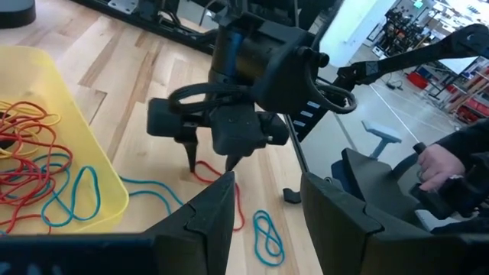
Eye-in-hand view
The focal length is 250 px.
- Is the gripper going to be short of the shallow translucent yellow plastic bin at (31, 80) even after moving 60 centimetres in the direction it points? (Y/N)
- N
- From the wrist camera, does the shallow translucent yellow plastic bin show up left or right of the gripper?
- left
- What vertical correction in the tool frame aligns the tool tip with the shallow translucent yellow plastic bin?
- up: 1.8 centimetres
